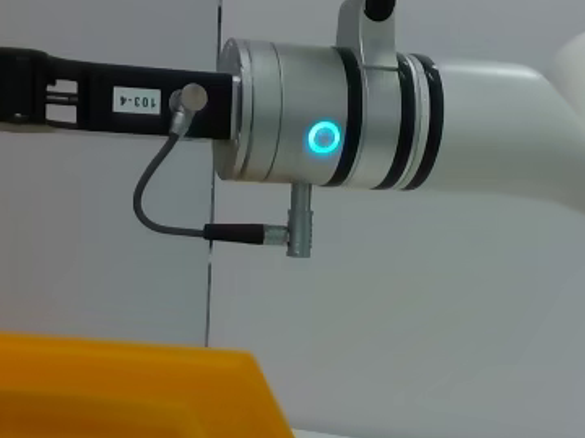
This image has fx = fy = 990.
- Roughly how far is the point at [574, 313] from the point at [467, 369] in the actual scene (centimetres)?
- Straight line: 9.9 centimetres.
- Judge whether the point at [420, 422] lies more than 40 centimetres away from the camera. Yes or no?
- yes
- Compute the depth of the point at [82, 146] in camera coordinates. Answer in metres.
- Roughly 0.716 metres.
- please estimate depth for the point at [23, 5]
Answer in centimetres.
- Somewhere near 64.8 centimetres.
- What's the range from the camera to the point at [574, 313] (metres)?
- Somewhere near 0.800 metres.
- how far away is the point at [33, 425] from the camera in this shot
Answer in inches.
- It's 17.7 inches away.
